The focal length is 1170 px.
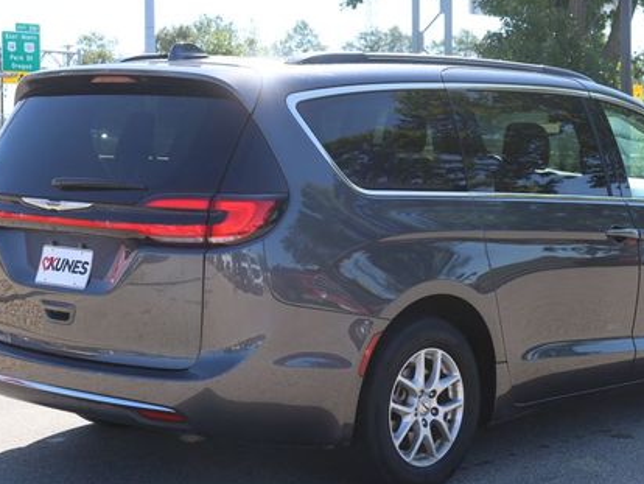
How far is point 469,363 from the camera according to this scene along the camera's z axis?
501 cm

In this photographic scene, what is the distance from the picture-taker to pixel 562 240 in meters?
5.36

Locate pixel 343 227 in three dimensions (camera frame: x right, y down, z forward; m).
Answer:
(0.08, -0.05, 4.55)

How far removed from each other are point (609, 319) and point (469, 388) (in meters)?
0.97

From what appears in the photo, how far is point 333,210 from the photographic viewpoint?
4.54 m

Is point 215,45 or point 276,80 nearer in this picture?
point 276,80

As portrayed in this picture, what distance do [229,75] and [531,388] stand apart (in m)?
1.98

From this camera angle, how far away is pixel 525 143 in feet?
17.9

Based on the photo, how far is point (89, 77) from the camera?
5.01 m

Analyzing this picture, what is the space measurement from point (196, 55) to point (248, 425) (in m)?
1.75

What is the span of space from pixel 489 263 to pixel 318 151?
3.15ft

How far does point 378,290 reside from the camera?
4593 mm

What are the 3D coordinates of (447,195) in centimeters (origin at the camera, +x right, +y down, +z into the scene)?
(53, -20, 496)

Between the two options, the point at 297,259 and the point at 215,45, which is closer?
the point at 297,259

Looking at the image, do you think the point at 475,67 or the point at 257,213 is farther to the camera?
the point at 475,67

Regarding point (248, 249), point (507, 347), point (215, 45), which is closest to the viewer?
point (248, 249)

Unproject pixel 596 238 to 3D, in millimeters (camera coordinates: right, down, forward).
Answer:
(1309, -15, 5510)

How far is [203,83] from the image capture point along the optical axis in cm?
466

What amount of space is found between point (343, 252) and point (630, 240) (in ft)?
6.03

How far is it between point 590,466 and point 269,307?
1864mm

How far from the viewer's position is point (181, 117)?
4.65 meters

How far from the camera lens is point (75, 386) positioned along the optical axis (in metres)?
4.62

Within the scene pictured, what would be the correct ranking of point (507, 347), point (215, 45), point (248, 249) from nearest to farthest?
point (248, 249) → point (507, 347) → point (215, 45)
